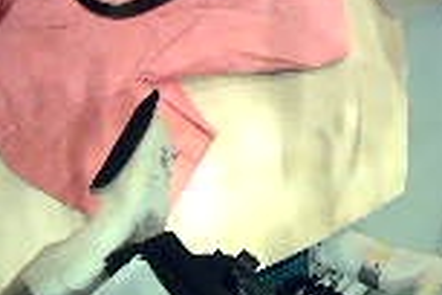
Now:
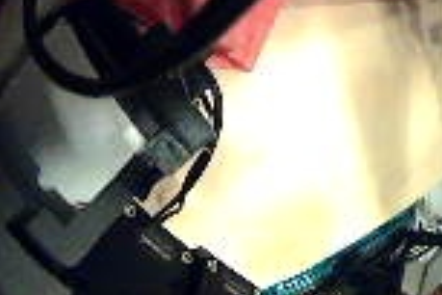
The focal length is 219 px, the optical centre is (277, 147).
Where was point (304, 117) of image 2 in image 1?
[198, 190]
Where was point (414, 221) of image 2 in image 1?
[308, 271]
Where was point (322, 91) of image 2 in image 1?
[212, 174]
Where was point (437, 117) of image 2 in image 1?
[313, 190]
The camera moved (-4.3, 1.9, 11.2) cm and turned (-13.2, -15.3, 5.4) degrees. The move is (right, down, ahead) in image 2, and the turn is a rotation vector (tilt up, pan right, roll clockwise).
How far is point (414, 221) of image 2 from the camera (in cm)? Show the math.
Same point in image 1: (308, 271)
Lens distortion: too large to triangulate
Depth by eye ~ 35.5 cm
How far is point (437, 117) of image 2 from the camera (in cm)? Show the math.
Same point in image 1: (313, 190)
Lens distortion: too large to triangulate
Depth by eye ~ 24.5 cm
